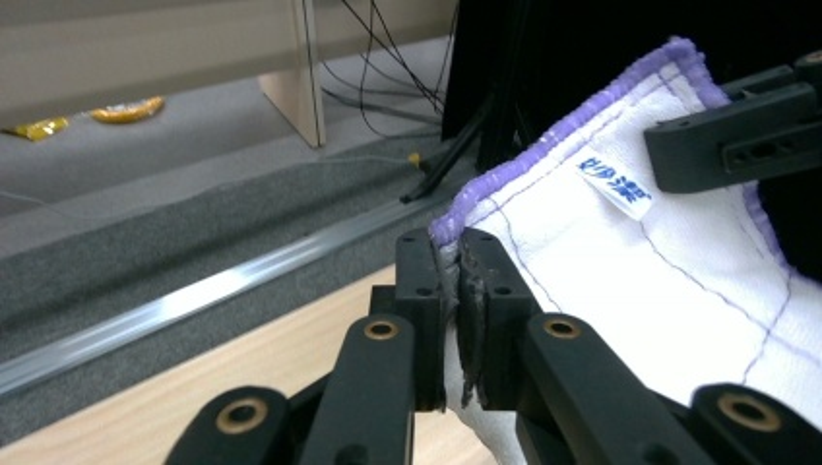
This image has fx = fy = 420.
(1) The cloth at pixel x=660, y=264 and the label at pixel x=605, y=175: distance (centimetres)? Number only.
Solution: 3.7
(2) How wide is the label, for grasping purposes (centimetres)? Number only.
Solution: 1.2
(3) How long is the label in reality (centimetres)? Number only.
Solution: 2.6
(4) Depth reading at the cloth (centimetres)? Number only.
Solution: 14.2
